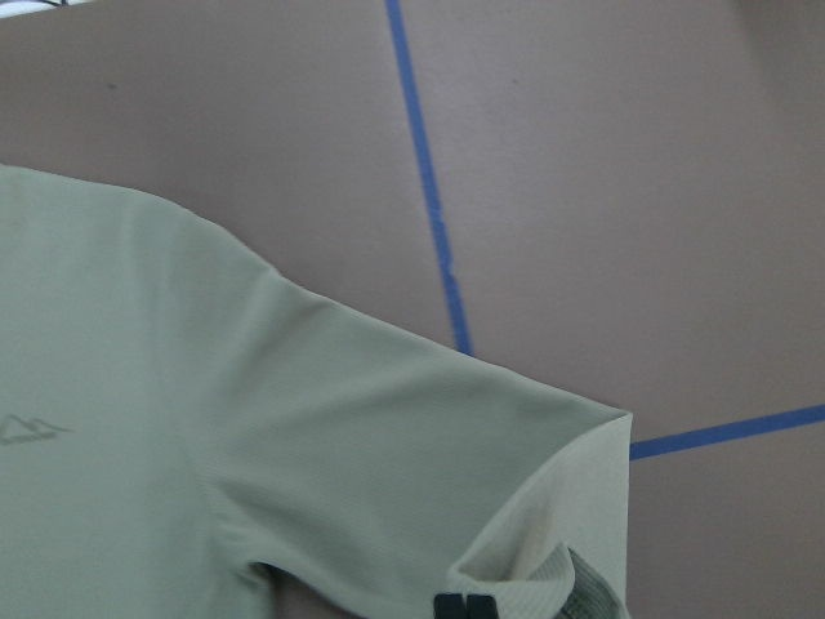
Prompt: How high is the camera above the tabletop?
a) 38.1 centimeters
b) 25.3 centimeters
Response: a

